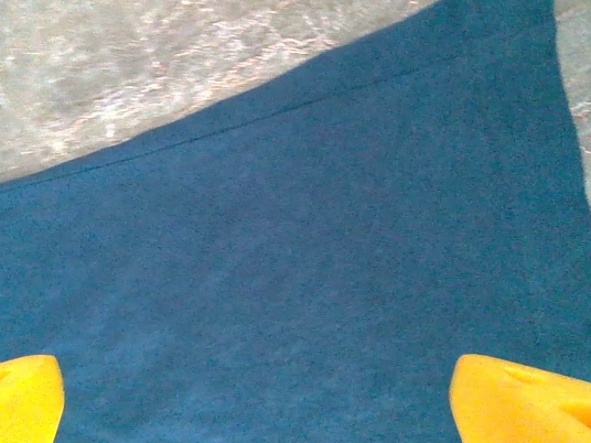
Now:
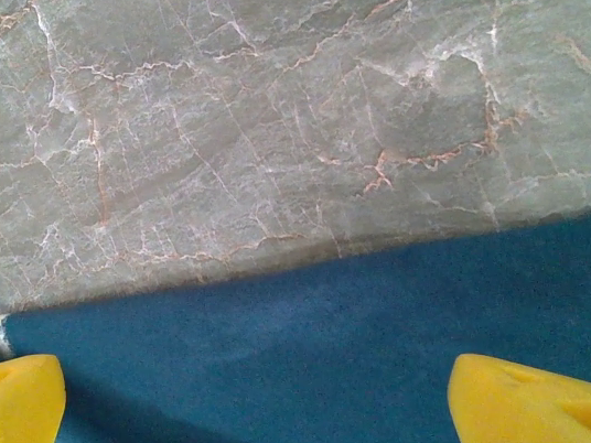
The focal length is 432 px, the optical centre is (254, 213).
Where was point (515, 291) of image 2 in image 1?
hidden
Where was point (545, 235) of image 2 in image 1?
hidden
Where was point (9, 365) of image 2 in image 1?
on the gripper
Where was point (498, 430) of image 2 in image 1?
on the gripper
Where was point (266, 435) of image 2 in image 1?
out of view
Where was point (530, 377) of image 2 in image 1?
on the gripper
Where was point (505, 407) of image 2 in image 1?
on the gripper
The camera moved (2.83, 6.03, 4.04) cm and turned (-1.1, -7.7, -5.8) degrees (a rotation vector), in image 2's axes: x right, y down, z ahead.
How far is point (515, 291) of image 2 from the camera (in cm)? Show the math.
Same point in image 1: hidden, so can't triangulate
Estimated depth ≈ 12.0 cm
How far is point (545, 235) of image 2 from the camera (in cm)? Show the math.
Same point in image 1: hidden, so can't triangulate
Estimated depth ≈ 11.4 cm
